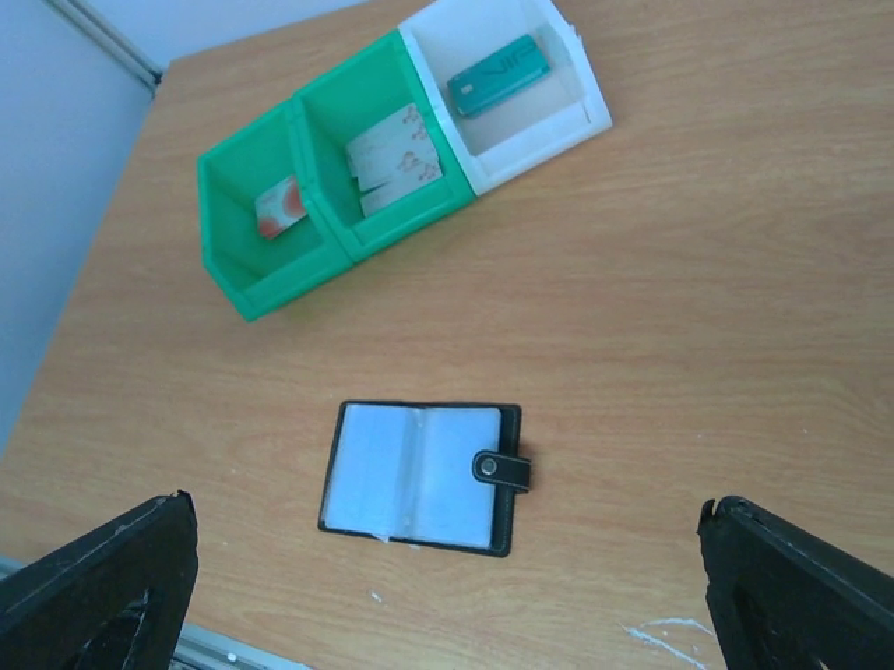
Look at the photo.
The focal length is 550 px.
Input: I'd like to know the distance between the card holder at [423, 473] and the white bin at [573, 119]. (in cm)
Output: 29.4 centimeters.
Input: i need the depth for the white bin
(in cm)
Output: 42.5 centimeters.
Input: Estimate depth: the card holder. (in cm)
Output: 40.4 centimeters.
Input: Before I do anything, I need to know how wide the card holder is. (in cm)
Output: 10.1 centimeters.
